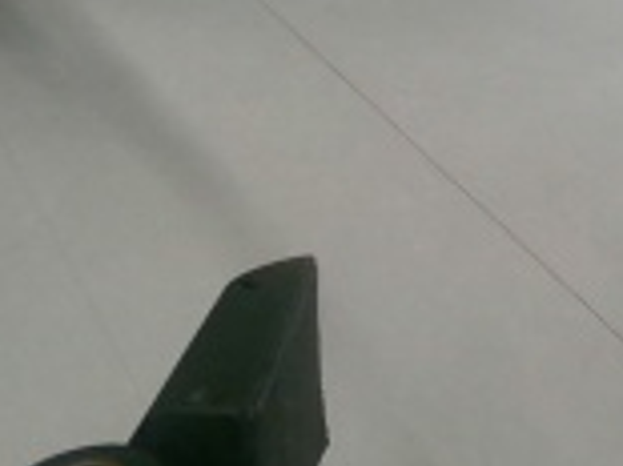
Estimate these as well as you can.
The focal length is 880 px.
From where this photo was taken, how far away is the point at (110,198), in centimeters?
approx. 24.3 centimeters

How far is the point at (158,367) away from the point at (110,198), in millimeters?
approx. 61 millimeters

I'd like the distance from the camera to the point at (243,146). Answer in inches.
approx. 9.8 inches

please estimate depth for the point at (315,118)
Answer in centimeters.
approx. 25.1 centimeters

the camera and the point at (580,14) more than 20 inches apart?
nope

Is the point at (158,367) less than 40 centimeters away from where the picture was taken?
yep

